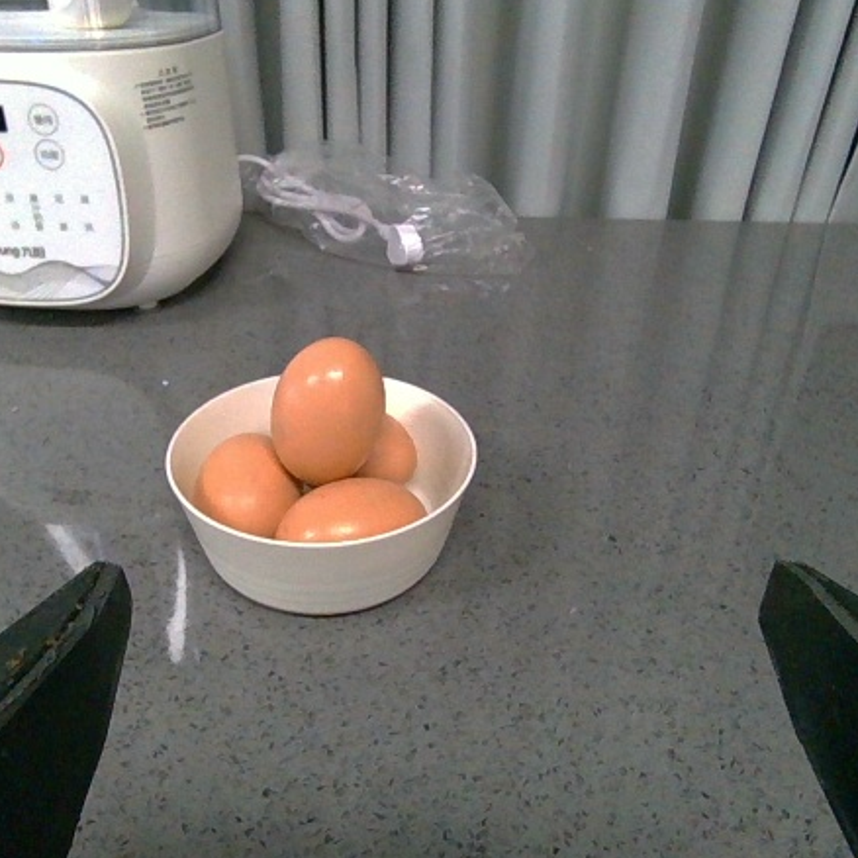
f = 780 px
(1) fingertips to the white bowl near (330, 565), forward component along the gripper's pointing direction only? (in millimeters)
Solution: 125
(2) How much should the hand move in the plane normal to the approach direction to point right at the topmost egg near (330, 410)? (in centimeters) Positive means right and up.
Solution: [-2.2, -7.2]
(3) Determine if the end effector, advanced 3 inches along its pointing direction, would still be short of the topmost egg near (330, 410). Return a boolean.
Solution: True
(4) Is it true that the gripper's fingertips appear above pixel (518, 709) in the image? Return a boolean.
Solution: True
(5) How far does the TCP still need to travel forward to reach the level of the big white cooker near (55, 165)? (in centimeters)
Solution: 37.4
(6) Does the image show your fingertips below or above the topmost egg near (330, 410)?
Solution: Below
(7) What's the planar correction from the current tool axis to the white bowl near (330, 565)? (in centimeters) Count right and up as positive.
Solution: [-2.1, -10.7]
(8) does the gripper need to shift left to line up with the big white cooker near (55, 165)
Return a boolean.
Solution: True
